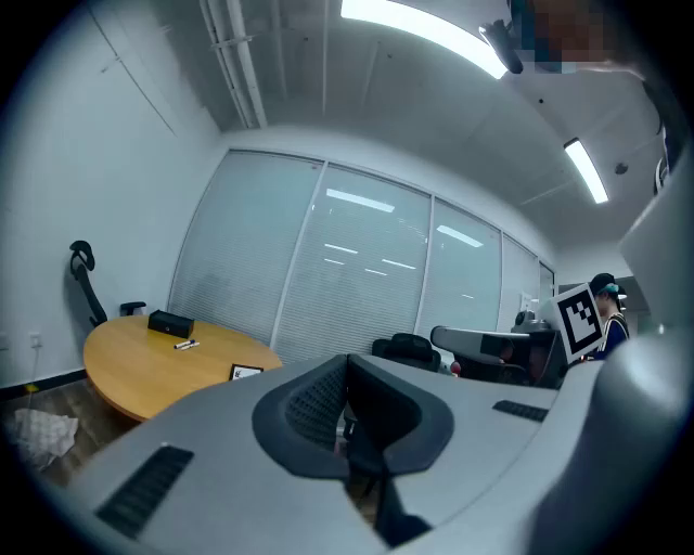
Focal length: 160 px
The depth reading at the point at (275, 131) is 143 cm.
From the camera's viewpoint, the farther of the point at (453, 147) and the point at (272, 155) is the point at (453, 147).
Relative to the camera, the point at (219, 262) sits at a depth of 125 cm.
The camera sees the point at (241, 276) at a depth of 127 cm.
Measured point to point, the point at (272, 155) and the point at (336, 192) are 84 cm apart.
